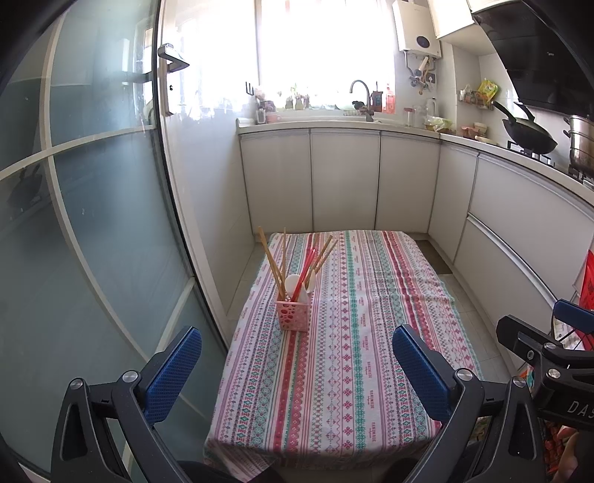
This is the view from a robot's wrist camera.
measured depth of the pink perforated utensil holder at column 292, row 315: 20.2 inches
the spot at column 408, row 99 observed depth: 53.0 inches
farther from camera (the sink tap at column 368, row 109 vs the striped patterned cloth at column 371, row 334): the sink tap
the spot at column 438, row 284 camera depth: 25.7 inches
